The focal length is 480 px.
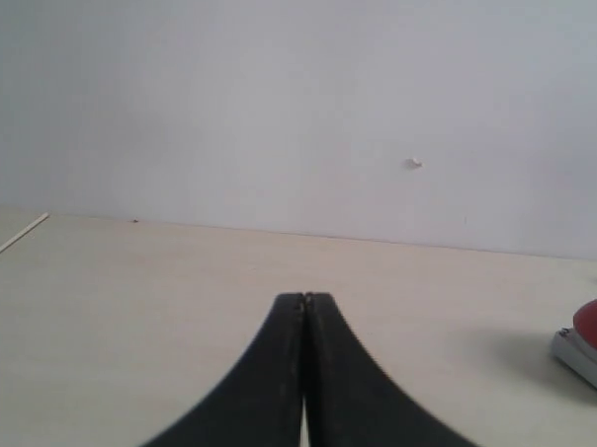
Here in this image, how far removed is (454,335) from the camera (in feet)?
1.70

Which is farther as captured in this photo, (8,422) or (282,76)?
(282,76)

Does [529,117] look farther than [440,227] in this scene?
No

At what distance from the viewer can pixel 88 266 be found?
1.962 feet

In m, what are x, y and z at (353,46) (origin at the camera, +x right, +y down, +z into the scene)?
(0.069, -0.222, 0.601)

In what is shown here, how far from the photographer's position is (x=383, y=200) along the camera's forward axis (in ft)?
2.29

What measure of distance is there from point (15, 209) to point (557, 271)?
78.3 centimetres

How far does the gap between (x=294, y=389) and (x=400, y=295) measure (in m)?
0.53

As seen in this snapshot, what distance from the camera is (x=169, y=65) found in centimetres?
62.3

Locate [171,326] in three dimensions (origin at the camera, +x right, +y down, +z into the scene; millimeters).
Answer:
(-129, 104, 503)

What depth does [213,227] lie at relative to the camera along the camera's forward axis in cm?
72.8

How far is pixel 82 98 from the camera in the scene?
64.8 centimetres

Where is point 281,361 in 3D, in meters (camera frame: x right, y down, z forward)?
(-0.003, 0.024, 0.085)

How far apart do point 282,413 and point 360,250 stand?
629 mm

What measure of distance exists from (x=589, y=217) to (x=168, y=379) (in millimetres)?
604

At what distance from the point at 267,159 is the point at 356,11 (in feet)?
0.74

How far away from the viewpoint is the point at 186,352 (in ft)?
1.53

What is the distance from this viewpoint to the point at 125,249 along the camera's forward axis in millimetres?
648

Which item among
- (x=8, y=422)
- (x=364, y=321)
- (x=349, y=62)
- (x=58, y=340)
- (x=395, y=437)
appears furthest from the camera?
(x=349, y=62)

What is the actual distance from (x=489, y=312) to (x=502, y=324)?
0.88 inches

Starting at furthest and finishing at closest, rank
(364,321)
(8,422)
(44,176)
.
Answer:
1. (44,176)
2. (364,321)
3. (8,422)

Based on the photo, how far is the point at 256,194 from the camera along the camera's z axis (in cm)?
70.4
